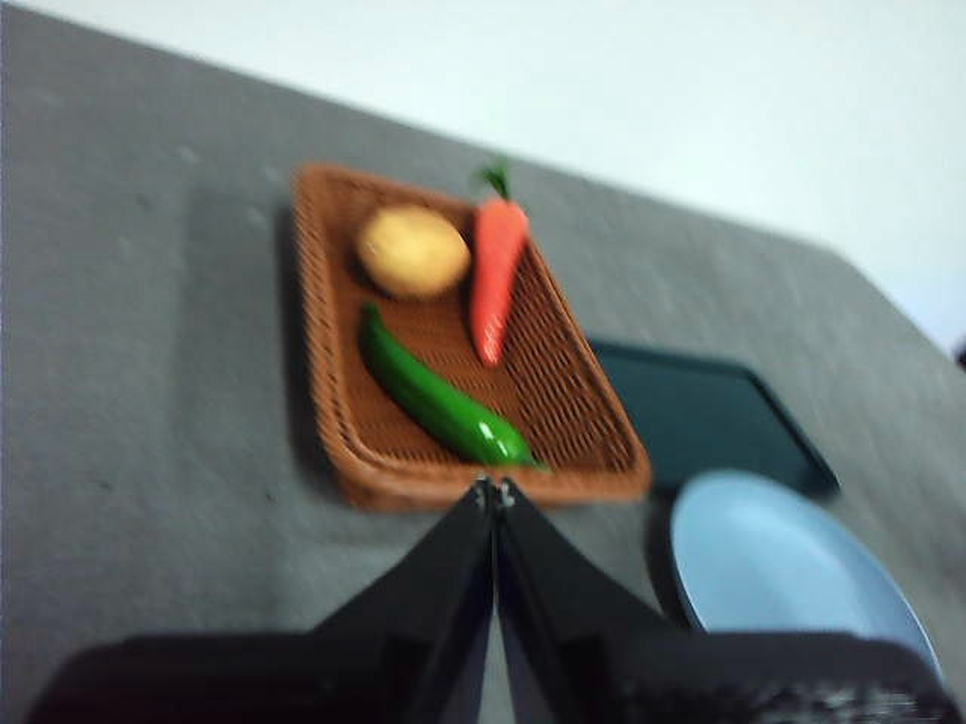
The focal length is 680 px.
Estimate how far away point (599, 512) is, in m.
0.445
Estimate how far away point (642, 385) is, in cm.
57.7
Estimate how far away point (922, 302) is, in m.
1.299
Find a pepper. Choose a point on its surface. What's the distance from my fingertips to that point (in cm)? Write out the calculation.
Where the fingertips would meet: at (494, 501), depth ≈ 13.3 cm
Pepper: at (438, 400), depth ≈ 39.4 cm
Forward = object depth - fingertip depth = 39.4 - 13.3 = 26.1 cm
Right of the fingertips ≈ -3.2 cm
Down from the fingertips ≈ -0.5 cm
Total distance = √(forward² + right² + down²) = √(26.1² + (-3.2)² + (-0.5)²) = 26.3 cm
